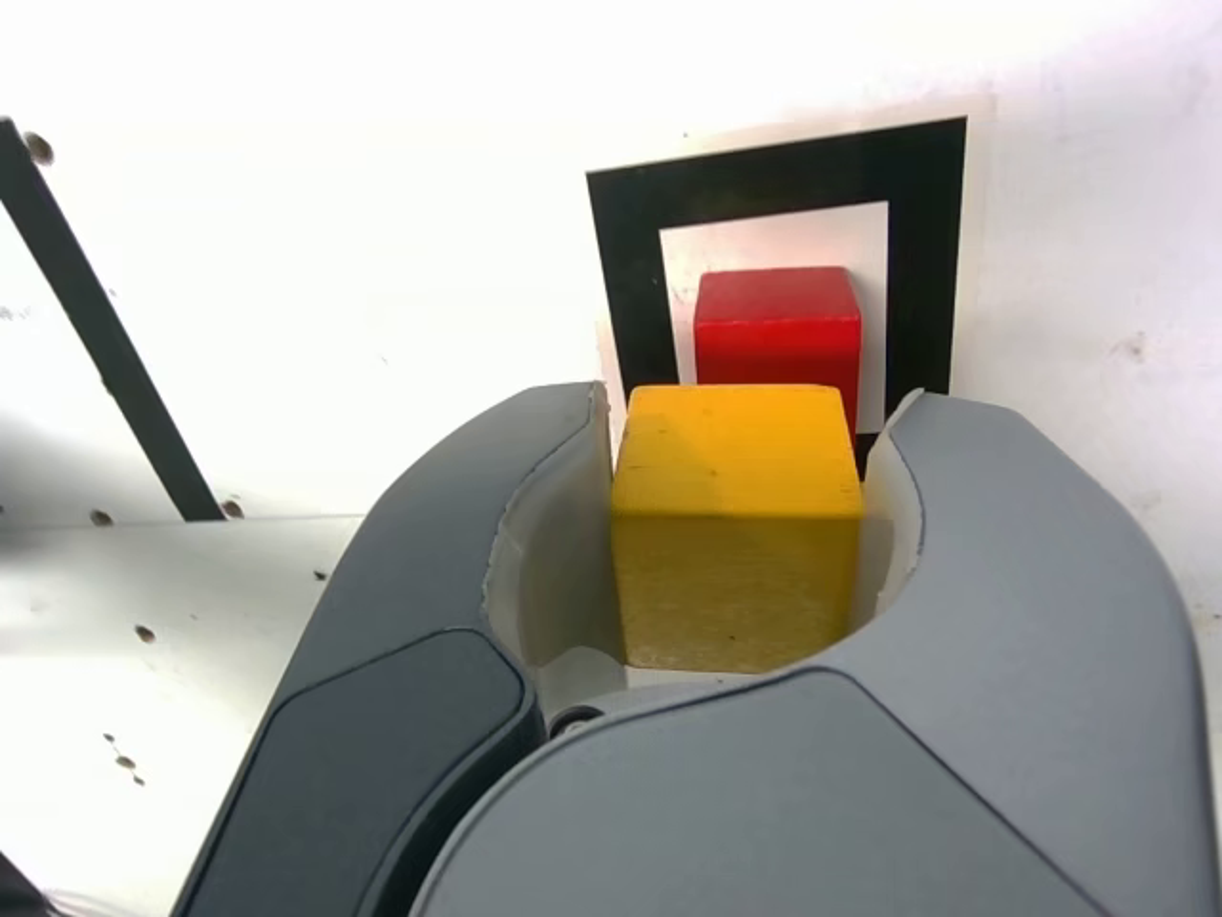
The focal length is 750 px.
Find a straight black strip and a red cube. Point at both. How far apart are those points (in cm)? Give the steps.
Straight black strip: at (35, 214), depth ≈ 23.9 cm
Red cube: at (787, 323), depth ≈ 17.6 cm
Difference in the image plane ≈ 23.2 cm
Depth difference = 23.9 - 17.6 = 6.3 cm
Total distance = √(difference in the image plane² + depth difference²) = √(23.2² + 6.3²) = 24.0 cm
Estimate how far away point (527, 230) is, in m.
0.215
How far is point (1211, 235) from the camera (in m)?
0.188
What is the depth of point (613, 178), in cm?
20.4
